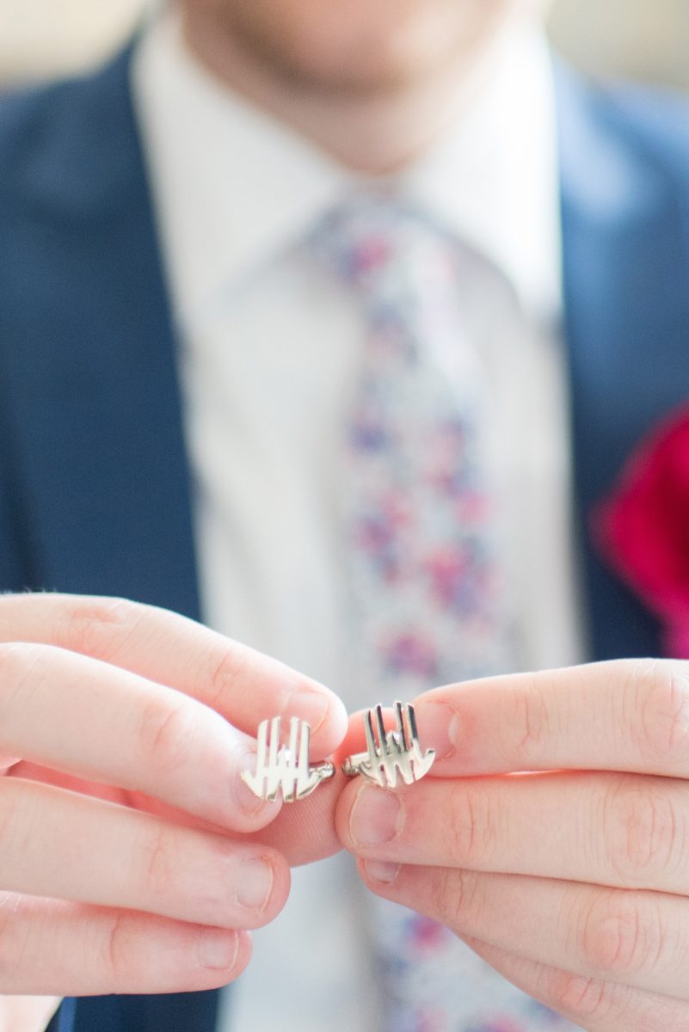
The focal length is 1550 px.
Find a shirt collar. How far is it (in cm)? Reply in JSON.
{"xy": [294, 181], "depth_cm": 48.5}
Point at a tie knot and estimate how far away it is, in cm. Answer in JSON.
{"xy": [379, 241], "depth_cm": 48.7}
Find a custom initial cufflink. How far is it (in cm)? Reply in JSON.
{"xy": [285, 764], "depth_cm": 30.8}
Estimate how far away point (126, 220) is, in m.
0.483
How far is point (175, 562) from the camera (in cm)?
45.3
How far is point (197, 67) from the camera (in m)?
0.511
